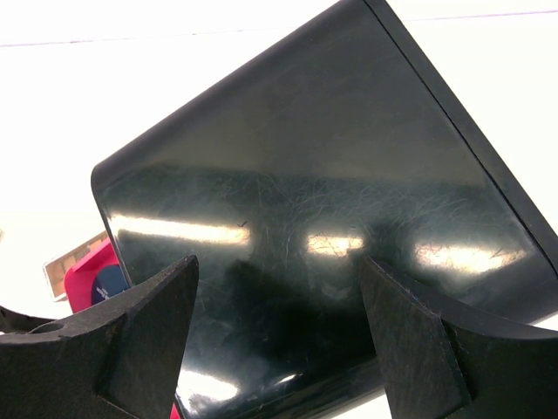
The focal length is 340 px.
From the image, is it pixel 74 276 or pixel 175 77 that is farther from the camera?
pixel 175 77

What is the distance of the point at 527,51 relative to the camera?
31.7cm

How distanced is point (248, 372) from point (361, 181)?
0.329 ft

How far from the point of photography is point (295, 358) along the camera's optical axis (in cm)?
15.1

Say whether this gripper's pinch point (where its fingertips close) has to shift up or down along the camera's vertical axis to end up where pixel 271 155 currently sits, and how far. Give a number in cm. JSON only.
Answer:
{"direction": "up", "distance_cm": 5.0}

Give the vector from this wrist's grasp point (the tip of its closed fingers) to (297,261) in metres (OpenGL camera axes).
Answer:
(0.009, 0.001, -0.007)

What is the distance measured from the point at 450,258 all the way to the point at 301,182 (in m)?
0.07

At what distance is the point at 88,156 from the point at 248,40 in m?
0.24

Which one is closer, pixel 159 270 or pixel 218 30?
pixel 159 270

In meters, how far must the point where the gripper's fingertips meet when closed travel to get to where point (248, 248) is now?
0.02

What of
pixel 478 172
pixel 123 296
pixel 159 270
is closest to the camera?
pixel 123 296

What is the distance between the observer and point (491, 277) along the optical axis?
135 mm

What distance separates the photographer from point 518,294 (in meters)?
0.13

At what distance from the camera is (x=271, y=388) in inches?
5.98

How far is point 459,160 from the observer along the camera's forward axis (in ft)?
0.47

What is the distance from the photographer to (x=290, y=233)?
0.16m

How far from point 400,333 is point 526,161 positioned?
0.934 feet

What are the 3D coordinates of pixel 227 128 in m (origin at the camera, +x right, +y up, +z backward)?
(-0.028, 0.042, -0.172)

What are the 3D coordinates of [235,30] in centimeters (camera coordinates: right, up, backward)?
(-5.5, 21.1, -39.6)

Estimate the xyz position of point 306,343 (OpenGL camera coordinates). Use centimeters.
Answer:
(1.0, -5.8, -15.0)

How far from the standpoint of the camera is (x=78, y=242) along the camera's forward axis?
16.29 inches

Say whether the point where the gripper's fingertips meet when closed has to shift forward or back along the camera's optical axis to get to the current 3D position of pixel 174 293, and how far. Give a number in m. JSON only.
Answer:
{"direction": "back", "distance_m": 0.032}

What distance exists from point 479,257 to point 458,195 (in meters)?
0.03

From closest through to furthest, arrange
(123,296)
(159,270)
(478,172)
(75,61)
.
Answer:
(123,296) → (478,172) → (159,270) → (75,61)

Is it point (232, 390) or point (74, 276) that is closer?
point (232, 390)

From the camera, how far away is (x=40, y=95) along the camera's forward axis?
17.99 inches

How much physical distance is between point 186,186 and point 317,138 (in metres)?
0.07
